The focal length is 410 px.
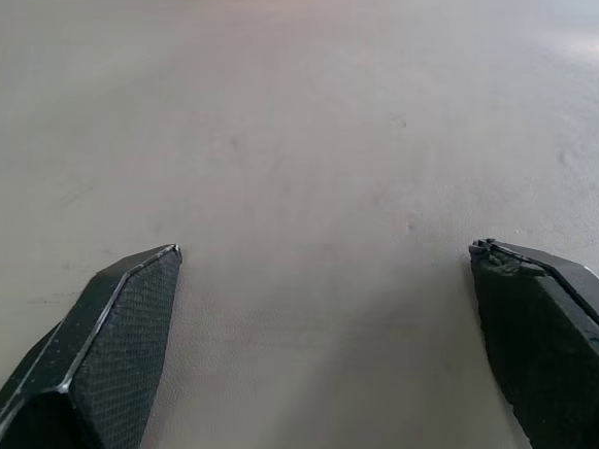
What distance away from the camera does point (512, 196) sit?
120 millimetres

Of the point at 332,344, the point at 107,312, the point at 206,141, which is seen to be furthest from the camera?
the point at 206,141

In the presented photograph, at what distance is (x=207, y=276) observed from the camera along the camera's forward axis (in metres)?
0.104

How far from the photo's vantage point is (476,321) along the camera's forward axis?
0.097 m

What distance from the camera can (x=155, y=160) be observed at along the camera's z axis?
5.05 inches

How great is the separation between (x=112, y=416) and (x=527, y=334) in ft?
0.239

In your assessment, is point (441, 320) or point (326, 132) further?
point (326, 132)

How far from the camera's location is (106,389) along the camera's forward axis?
6.1cm

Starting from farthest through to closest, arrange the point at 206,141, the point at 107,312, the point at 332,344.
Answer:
the point at 206,141, the point at 332,344, the point at 107,312

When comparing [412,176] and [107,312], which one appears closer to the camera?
[107,312]

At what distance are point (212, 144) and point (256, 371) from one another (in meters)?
0.074

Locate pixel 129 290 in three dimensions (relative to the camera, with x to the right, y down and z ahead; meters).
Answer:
(-0.030, 0.012, 0.072)

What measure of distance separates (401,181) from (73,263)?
95 mm

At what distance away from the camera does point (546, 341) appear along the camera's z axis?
0.069 metres

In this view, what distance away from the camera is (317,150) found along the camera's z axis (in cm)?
13.0

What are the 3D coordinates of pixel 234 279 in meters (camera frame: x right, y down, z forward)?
(-0.016, 0.014, 0.103)

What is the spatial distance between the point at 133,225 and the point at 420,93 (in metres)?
0.107

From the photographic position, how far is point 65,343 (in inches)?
2.35

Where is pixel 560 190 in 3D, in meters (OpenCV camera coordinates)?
(0.077, -0.010, 0.121)

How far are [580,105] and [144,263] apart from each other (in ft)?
0.491

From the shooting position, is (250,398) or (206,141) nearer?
(250,398)

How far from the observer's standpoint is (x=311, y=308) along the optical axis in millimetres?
98

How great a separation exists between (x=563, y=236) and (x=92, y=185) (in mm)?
137
